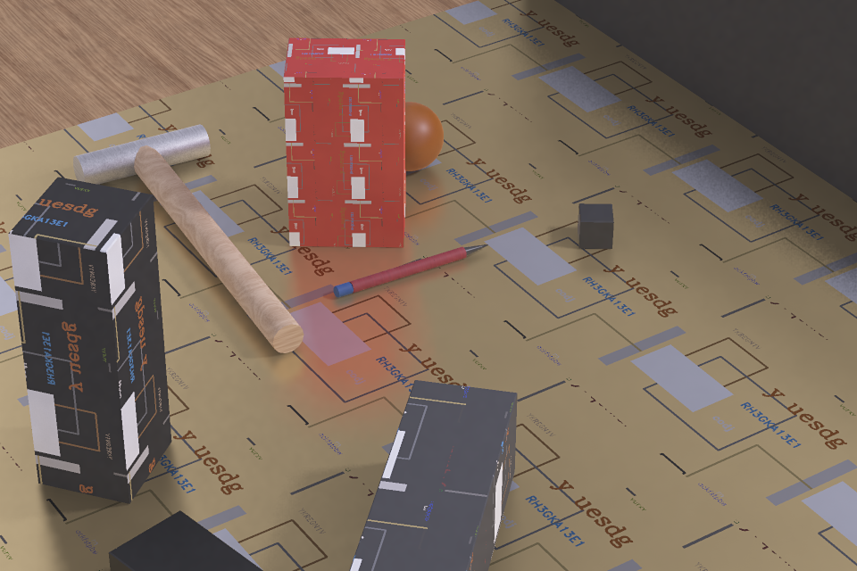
Which one's further back, the box near (92,337) or the pen near (404,270)? -> The pen
Is the cube near (595,226) at less than 310 centimetres from the camera? Write 1 for yes and 0 for no. -> 1
Please tell me the depth of pixel (74,367) as seen from the camera. In cm, please. Round it. Spell it out. -> One hundred forty-eight centimetres
Roughly how far is the cube near (595,226) from the box near (92,337) in the actual scene? In cm, please. Round it. Spell it out. -> Forty-seven centimetres
